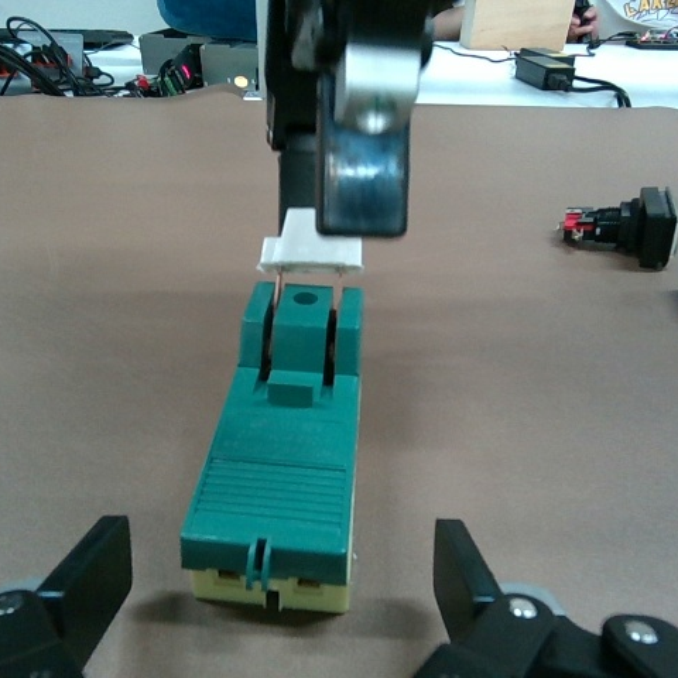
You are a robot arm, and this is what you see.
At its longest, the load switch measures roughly 10.7 cm.
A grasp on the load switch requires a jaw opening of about 4.3 cm.
